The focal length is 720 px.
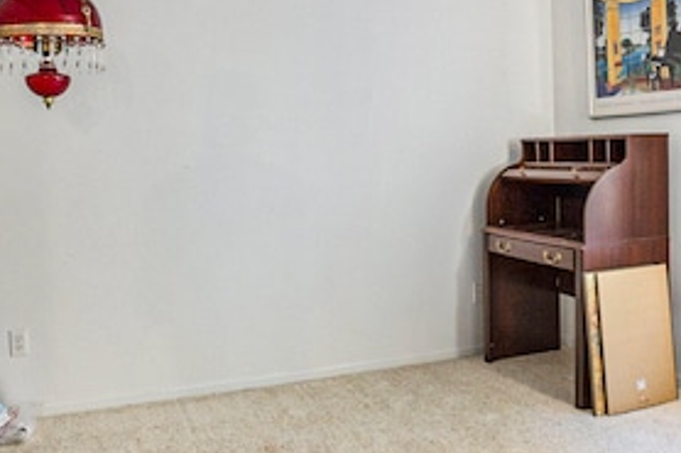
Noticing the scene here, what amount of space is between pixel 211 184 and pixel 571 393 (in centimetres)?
204

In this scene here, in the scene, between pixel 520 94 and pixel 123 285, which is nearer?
pixel 123 285

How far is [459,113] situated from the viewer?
4.11m

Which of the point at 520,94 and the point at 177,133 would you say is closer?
the point at 177,133

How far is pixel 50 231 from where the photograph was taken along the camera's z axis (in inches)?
134

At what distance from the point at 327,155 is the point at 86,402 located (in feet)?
5.58

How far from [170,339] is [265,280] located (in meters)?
0.56

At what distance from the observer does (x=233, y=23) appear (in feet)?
11.8

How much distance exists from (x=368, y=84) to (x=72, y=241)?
172 centimetres

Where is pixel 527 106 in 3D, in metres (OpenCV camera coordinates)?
(1.12, -0.73, 4.28)

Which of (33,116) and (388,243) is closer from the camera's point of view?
(33,116)

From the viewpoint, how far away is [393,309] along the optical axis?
13.4ft

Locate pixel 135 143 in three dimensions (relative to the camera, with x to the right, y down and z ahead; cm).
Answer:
(-100, -42, 350)

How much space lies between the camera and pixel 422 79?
158 inches

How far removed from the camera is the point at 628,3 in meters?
3.71

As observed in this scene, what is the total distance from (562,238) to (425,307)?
36.1 inches

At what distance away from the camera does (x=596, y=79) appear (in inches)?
157

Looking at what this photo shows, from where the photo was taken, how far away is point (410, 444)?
3.06 metres

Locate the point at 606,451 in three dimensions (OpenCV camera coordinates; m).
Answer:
(1.04, 0.87, 2.93)

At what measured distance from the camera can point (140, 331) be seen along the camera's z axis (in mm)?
3596

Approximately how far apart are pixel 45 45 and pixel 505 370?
2.82m
